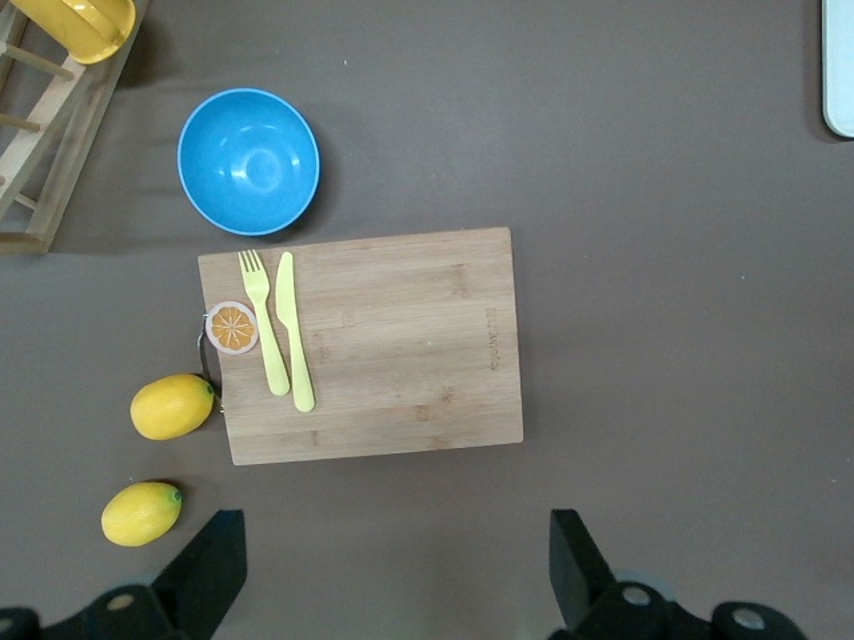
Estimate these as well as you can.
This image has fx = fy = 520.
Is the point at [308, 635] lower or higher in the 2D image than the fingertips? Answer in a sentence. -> In the 2D image, the point at [308, 635] appears lower than the fingertips.
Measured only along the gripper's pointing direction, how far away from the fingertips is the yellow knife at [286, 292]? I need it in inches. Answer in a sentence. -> Ignoring sideways offset, the yellow knife at [286, 292] is ahead of the fingertips along the tool axis by 15.4 in.
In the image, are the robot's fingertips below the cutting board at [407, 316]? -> Yes.
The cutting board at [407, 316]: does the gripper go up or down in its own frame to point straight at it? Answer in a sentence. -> To aim directly at the cutting board at [407, 316], the end effector must shift, in its own frame, up.
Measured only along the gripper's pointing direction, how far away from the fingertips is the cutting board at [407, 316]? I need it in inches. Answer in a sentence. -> Ignoring sideways offset, the cutting board at [407, 316] is ahead of the fingertips along the tool axis by 15.6 in.
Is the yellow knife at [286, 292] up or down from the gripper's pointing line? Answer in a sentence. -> For pointing at the yellow knife at [286, 292], the required vertical shift in the gripper's own frame is up.
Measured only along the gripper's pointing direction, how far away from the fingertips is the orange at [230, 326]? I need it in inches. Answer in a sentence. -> Ignoring sideways offset, the orange at [230, 326] is ahead of the fingertips along the tool axis by 15.5 in.
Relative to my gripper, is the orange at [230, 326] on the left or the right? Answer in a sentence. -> To grasp the orange at [230, 326], the jaws have to slide left.
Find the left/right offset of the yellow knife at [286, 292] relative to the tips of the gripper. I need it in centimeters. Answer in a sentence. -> The side offset from the fingertips to the yellow knife at [286, 292] works out to 14.4 cm to the left.
